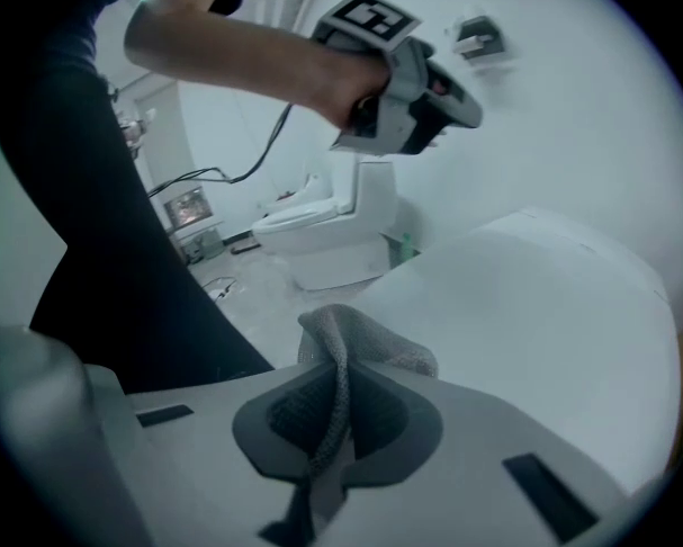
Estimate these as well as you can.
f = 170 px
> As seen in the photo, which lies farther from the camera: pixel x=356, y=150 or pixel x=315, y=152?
pixel x=315, y=152
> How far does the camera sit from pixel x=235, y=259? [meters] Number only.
1.65
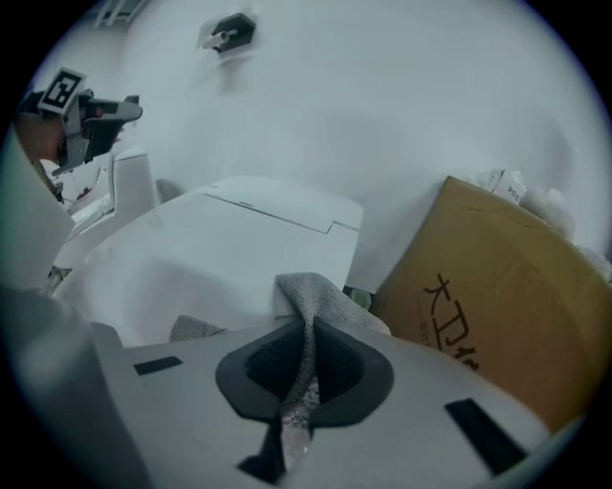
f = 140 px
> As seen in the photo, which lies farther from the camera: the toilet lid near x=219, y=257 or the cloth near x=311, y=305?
toilet lid
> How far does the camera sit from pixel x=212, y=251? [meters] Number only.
0.16
